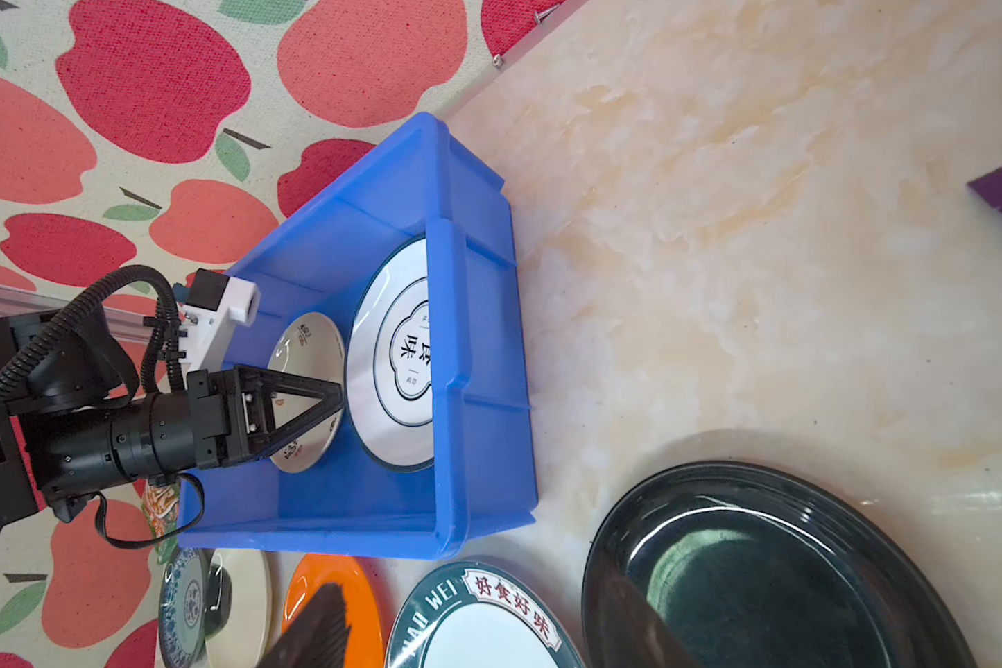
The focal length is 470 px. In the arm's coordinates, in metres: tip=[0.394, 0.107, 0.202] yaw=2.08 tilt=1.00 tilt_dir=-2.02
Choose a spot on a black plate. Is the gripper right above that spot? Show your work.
Black plate: pixel (805, 612)
Spot straight below the gripper: (714, 538)
Gap right in the image: about 0.031 m
Gap up in the image: about -0.027 m
Image right, in the arm's axes = (cos(yaw), sin(yaw)) = (cos(2.08), sin(2.08)) = (-0.487, 0.873)
Image up, in the arm's axes = (-sin(yaw), cos(yaw)) = (-0.873, -0.487)
Move = gap right * image right + gap up * image up = 0.031 * (-0.487, 0.873) + (-0.027) * (-0.873, -0.487) = (0.008, 0.040) m
New position = tip + move = (0.394, 0.107) + (0.008, 0.040) = (0.402, 0.147) m
Length of the move = sqrt(0.008^2 + 0.040^2) = 0.041 m
Lined up (within 0.02 m)? 0.041 >= 0.02, so no
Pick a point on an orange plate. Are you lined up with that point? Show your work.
Orange plate: pixel (320, 569)
Spot straight below the gripper: (714, 538)
Gap right in the image: about -0.333 m
Gap up in the image: about -0.041 m
Image right, in the arm's axes = (cos(yaw), sin(yaw)) = (cos(2.08), sin(2.08)) = (-0.487, 0.873)
Image up, in the arm's axes = (-sin(yaw), cos(yaw)) = (-0.873, -0.487)
Move = gap right * image right + gap up * image up = -0.333 * (-0.487, 0.873) + (-0.041) * (-0.873, -0.487) = (0.198, -0.271) m
New position = tip + move = (0.394, 0.107) + (0.198, -0.271) = (0.592, -0.164) m
Length of the move = sqrt(0.198^2 + (-0.271)^2) = 0.336 m
Lined up (within 0.02 m)? 0.336 >= 0.02, so no
